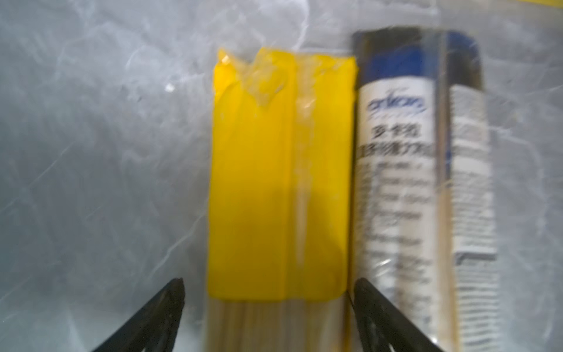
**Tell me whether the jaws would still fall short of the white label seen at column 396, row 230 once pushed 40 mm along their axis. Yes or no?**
No

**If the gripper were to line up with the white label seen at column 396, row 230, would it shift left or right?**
Confirmed: right.

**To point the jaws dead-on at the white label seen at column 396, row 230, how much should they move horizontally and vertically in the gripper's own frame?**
It's 64 mm right and 21 mm up.

